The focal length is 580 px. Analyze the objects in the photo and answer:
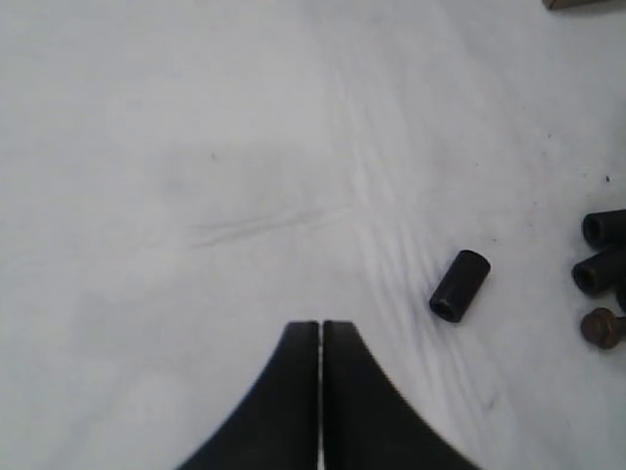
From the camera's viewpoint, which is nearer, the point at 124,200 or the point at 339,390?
the point at 339,390

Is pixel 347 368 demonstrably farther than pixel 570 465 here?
No

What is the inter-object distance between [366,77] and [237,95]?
0.08 m

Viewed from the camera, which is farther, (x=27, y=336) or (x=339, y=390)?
(x=27, y=336)

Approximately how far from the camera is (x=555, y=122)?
0.35 metres

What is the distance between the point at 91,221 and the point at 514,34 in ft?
0.91

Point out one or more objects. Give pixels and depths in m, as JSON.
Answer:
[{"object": "lone sleeve", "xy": [459, 287], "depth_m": 0.286}]

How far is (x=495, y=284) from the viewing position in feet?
1.00

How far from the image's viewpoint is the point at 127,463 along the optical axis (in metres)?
0.26

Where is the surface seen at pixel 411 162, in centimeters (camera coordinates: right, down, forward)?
(5.5, -4.0, 32.4)

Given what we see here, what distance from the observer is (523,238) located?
1.037ft

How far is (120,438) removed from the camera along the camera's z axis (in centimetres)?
25.8

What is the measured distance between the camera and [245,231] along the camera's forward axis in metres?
0.30

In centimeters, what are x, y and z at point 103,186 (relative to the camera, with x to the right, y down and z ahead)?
(-10.6, -2.5, 29.8)

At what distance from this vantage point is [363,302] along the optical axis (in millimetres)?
292

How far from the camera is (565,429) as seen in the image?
28.2 cm

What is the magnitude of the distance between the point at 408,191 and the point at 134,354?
16.2 centimetres

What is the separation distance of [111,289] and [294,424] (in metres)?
0.22
